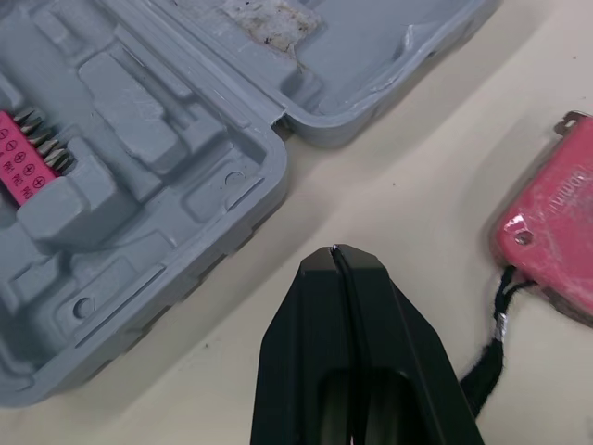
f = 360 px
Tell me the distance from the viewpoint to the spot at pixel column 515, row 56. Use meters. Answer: 0.151 meters
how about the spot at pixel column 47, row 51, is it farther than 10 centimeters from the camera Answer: yes
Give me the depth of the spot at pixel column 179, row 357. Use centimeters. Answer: 12.5 centimeters
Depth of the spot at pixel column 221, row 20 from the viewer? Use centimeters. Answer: 15.6 centimeters
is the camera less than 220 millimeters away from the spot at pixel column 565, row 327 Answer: yes
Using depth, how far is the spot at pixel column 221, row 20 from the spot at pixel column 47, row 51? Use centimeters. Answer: 9.1 centimeters
